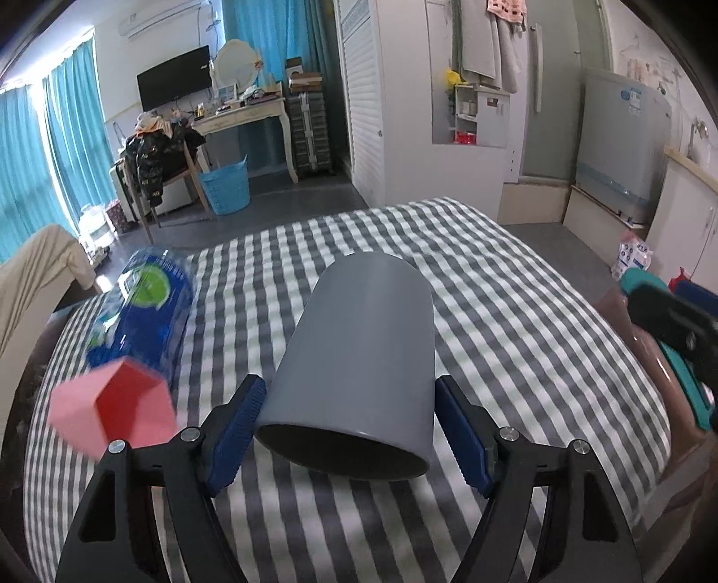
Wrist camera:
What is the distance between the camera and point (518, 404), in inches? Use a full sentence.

From where the picture was taken, point (518, 404) is about 5.4 inches away.

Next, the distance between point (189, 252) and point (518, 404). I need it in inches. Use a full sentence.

As the crow flies, point (189, 252) to point (518, 404) is 64.7 inches.

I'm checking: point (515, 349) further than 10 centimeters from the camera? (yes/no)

yes

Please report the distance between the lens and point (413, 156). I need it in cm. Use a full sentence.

Point (413, 156) appears at a camera distance of 95.0 centimeters.

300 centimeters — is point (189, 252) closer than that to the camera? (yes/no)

yes

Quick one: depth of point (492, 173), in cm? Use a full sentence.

In this image, the depth of point (492, 173) is roughly 104.5 centimeters.

